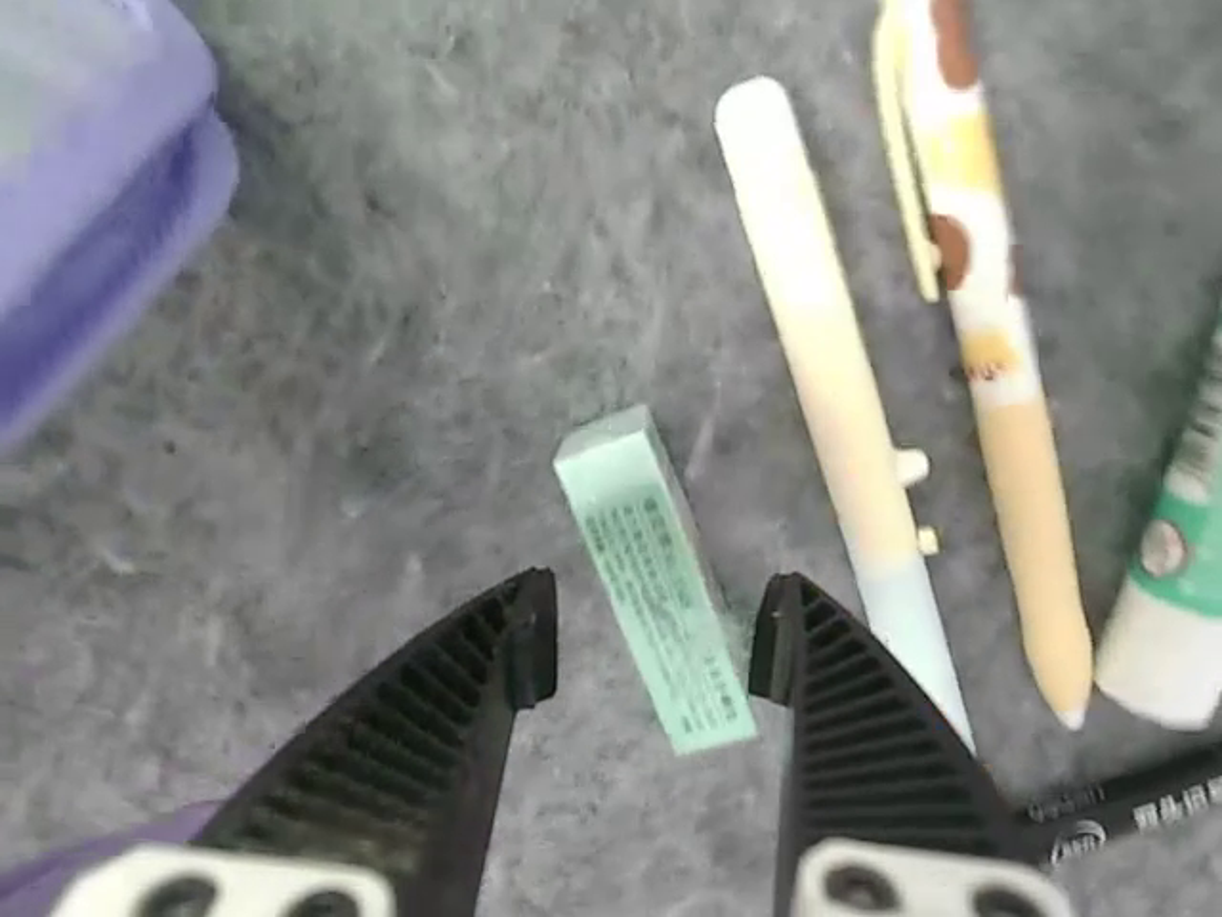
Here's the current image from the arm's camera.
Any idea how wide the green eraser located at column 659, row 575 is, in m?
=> Around 0.016 m, I'd say.
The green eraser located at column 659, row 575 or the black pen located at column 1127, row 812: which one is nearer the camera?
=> The nearer one is the green eraser.
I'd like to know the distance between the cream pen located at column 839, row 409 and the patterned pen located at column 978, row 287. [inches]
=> Straight line: 1.1 in.
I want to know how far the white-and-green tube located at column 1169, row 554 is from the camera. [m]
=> It's about 0.146 m away.
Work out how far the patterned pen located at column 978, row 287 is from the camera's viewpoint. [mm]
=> Close to 135 mm.
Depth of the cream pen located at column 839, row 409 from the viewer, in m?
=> I'd say 0.141 m.
